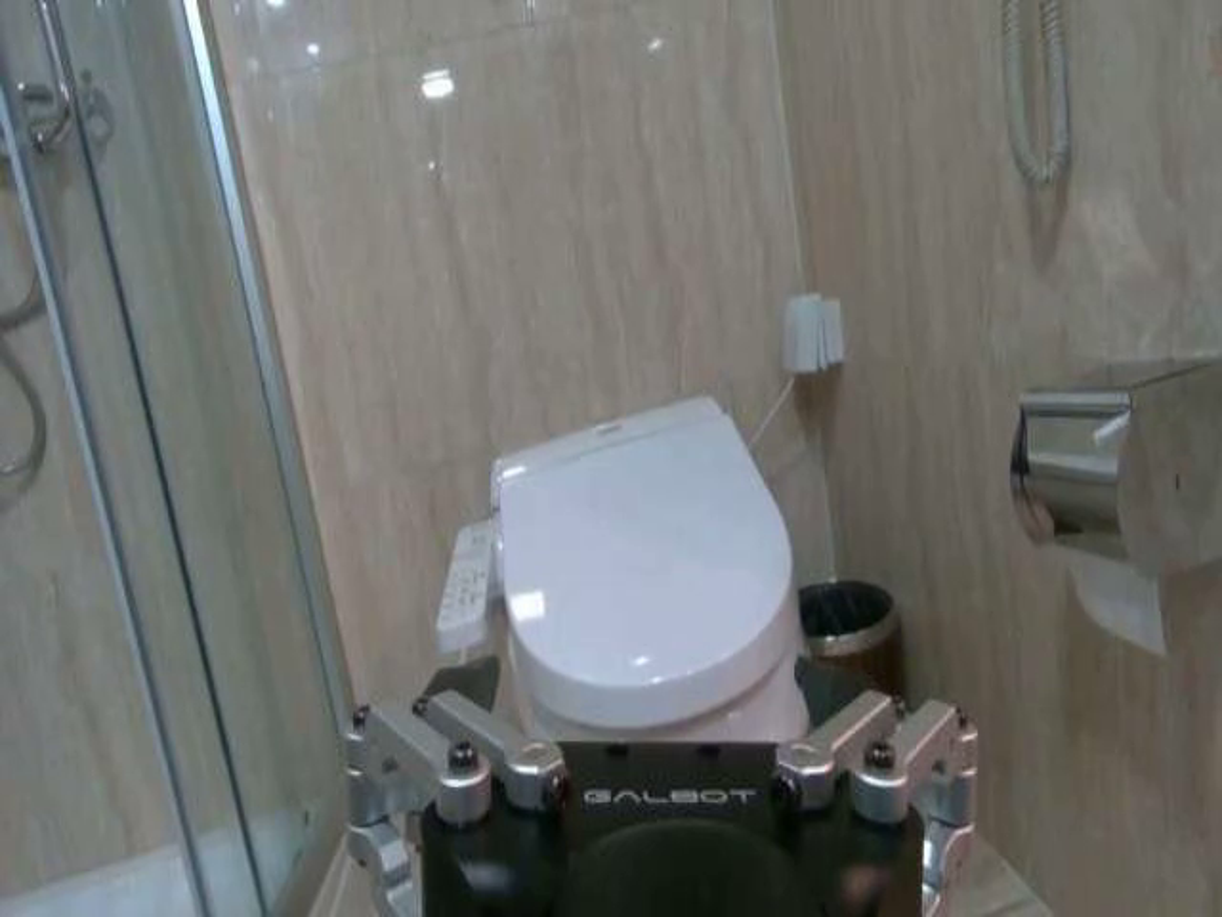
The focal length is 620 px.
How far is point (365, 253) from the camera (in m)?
1.176
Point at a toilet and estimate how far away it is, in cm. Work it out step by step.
Position in the image: (642, 539)
Edges: (505, 597), (791, 563)
Apparent size = √((791 - 505)² + (597 - 563)²) = 288 px
Actual size ≈ 34.2 cm
Depth = focal length × actual size / apparent size = 620 × 34.2 / 288 = 73.6 cm
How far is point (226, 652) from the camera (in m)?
0.944
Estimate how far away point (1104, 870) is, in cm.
73.3
